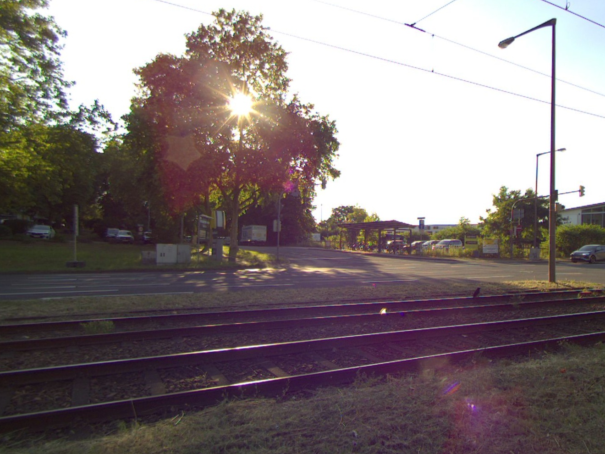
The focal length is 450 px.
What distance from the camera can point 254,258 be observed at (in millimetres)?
32911

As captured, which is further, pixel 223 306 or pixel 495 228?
pixel 495 228

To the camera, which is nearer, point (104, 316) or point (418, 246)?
point (104, 316)

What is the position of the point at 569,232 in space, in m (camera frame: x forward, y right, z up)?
(47.76, 29.68, -0.56)

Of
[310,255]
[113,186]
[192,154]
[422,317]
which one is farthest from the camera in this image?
[113,186]

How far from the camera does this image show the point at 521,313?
9339 mm

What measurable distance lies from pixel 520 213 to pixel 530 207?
1.11m

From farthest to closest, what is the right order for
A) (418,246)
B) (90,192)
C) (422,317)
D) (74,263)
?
(90,192) → (418,246) → (74,263) → (422,317)

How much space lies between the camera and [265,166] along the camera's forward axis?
36268 mm

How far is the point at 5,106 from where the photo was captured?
82.1 feet

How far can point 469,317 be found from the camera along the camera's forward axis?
8.84 m

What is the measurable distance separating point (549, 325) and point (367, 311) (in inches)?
138

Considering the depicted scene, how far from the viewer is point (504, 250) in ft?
143

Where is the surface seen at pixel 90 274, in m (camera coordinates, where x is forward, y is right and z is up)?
(20.52, -9.15, -1.98)

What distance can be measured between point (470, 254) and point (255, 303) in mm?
34968

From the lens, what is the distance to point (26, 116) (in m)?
28.5

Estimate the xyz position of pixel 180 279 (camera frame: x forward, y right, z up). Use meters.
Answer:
(17.45, -4.54, -1.93)

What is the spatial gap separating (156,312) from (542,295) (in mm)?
11003

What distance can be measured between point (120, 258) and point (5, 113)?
902 centimetres

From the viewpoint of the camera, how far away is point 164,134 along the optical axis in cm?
3213

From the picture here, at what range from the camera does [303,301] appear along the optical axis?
431 inches

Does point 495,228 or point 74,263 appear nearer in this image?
point 74,263

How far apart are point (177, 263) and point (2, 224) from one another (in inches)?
1070
